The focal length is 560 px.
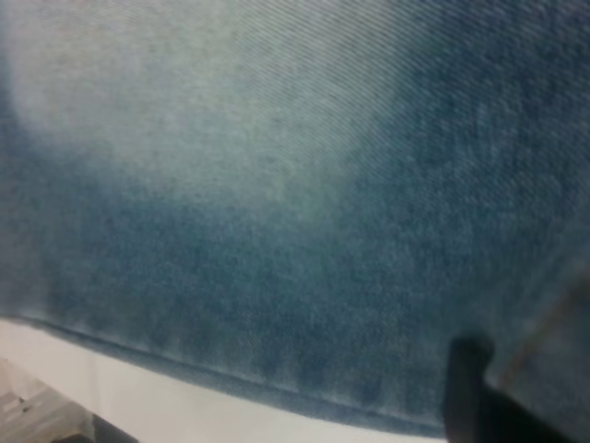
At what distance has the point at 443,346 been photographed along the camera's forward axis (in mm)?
139

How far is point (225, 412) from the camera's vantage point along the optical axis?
204 millimetres

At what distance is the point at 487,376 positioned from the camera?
4.13 inches

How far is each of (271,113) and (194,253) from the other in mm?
61

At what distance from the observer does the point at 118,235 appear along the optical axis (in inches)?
8.13

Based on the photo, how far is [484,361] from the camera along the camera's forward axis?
4.38 inches

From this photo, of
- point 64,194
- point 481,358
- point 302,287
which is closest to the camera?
point 481,358

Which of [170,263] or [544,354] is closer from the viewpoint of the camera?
[544,354]

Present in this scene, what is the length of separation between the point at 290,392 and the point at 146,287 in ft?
0.222

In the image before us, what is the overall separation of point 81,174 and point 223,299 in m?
0.075

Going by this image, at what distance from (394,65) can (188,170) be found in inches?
3.00

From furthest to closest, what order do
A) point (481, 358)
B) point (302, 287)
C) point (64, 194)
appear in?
point (64, 194)
point (302, 287)
point (481, 358)

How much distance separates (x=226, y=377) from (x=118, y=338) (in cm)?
5.2

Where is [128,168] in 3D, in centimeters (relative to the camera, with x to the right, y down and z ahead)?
(-5.5, -2.0, 19.2)

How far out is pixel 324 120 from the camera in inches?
5.39

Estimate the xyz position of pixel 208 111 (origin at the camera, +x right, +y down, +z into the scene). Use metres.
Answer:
(-0.023, -0.033, 0.159)

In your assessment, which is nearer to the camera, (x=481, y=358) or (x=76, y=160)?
(x=481, y=358)

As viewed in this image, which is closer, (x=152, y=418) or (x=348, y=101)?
(x=348, y=101)

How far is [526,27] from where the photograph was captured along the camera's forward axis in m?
0.103

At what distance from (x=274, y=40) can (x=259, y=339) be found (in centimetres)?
8.9

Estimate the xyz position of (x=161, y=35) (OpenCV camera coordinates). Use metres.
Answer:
(-0.036, -0.054, 0.160)

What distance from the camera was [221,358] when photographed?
0.187 meters

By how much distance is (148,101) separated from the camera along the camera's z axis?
0.570 feet
